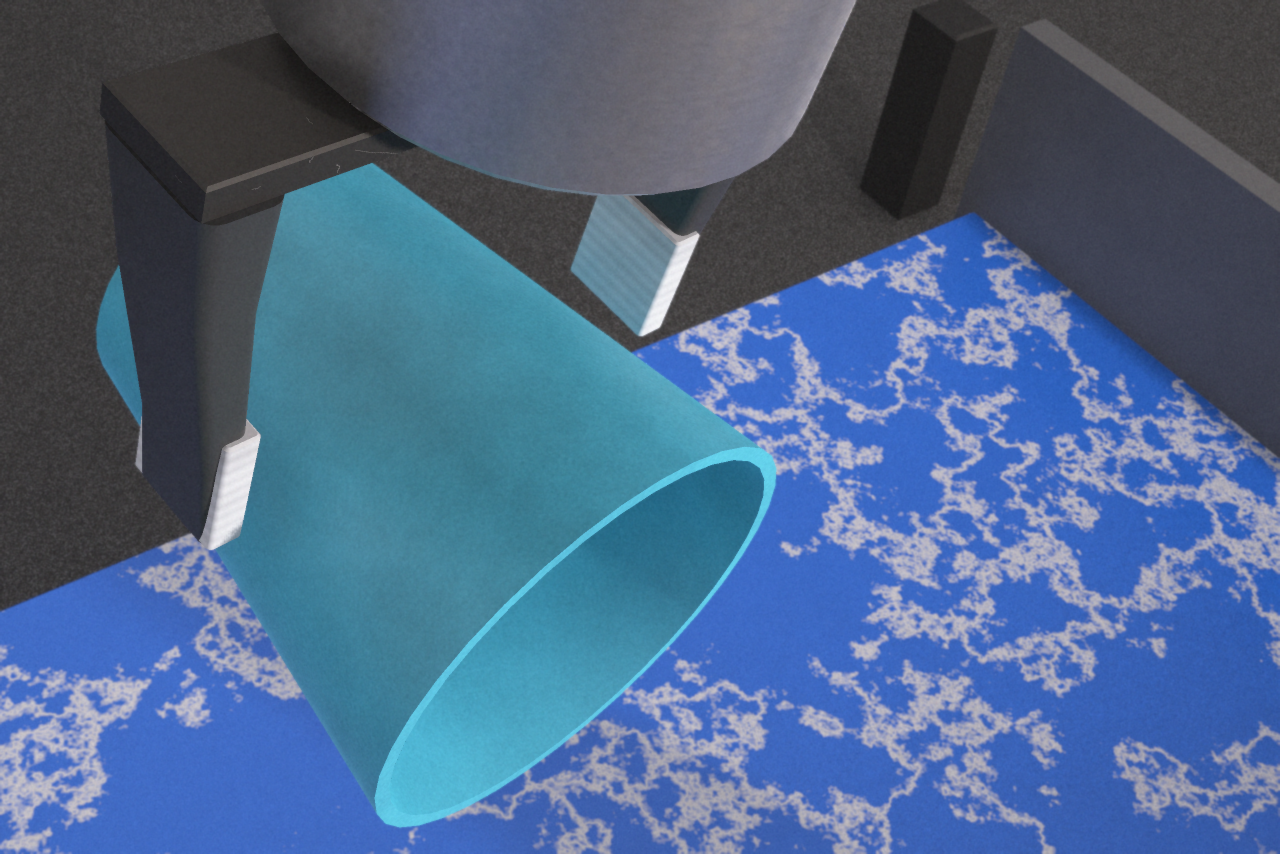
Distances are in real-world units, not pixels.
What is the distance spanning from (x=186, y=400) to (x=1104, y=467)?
0.703 metres

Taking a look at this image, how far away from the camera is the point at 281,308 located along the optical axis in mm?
291

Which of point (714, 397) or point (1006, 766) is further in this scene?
point (714, 397)

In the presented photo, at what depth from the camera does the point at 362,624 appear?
0.889 feet

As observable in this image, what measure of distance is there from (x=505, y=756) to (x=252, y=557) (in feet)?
0.231

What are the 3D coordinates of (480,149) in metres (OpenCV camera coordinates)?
(-0.020, -0.035, 0.217)

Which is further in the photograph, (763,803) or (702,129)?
(763,803)

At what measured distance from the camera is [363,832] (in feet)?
2.200

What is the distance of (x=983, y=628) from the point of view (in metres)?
0.792

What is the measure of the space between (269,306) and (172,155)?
0.084 metres

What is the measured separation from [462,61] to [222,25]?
2.029 meters

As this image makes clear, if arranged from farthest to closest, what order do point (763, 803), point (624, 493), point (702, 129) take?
1. point (763, 803)
2. point (624, 493)
3. point (702, 129)

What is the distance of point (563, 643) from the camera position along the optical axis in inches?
13.56

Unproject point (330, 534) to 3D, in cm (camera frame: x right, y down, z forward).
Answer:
(-4.9, 1.7, 27.5)

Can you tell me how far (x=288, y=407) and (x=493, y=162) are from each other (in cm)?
8.2

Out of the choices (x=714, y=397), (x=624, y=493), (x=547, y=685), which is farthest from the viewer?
(x=714, y=397)

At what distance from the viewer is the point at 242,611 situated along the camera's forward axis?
2.416 feet

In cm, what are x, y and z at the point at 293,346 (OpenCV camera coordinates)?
(-5.7, -1.3, 28.7)

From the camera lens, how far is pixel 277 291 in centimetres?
29.2

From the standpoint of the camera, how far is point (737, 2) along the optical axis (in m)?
0.205

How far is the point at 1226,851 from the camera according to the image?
72.5cm

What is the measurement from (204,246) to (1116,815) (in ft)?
1.981

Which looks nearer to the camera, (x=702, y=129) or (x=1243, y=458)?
(x=702, y=129)
